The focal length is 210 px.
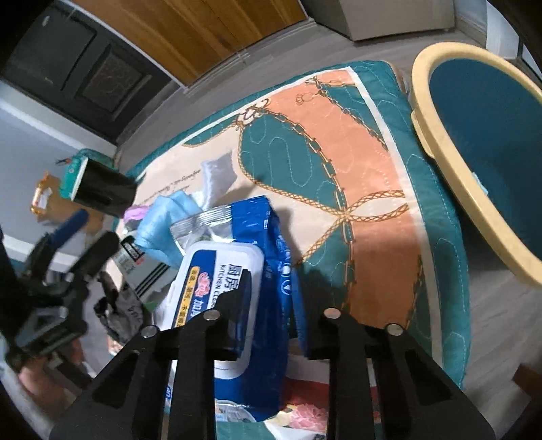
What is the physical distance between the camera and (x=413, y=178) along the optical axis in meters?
0.121

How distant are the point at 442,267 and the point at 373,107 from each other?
0.141 m

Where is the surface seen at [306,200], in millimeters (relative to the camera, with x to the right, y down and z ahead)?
(28, -19, 163)

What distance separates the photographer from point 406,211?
4.76 inches

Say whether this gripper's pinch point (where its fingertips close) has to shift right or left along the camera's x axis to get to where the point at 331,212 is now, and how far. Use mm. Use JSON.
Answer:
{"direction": "right", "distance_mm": 43}

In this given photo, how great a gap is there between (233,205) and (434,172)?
15.1cm

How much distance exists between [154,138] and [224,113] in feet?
2.904

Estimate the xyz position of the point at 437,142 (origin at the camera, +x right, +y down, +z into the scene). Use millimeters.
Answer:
(105, -52, 93)

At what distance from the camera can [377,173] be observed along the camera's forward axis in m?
0.137

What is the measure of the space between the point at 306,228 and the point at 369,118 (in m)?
0.110

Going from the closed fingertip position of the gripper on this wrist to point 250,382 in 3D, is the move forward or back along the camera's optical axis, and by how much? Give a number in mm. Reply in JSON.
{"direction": "back", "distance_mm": 35}

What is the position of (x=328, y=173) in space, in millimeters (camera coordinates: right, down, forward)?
(45, -40, 158)

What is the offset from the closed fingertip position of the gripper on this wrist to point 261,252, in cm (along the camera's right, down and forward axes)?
(-0.8, -1.7, 0.9)

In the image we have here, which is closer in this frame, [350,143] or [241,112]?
[350,143]

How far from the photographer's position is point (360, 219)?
13.7 centimetres

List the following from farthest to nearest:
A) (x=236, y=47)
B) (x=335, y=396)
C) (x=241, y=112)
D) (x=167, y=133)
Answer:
(x=167, y=133) > (x=236, y=47) > (x=241, y=112) > (x=335, y=396)

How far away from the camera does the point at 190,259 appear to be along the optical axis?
145 millimetres

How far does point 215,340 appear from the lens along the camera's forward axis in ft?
0.224

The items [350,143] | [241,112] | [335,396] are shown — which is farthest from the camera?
[241,112]

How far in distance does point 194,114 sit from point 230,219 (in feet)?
2.646

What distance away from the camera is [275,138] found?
194 mm

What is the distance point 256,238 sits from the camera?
145 mm

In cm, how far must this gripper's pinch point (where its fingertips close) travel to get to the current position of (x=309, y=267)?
3.2

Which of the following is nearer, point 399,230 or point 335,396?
point 335,396

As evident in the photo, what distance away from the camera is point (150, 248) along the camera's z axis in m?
0.161

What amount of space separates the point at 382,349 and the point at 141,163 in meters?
0.424

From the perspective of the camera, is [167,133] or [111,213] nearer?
[111,213]
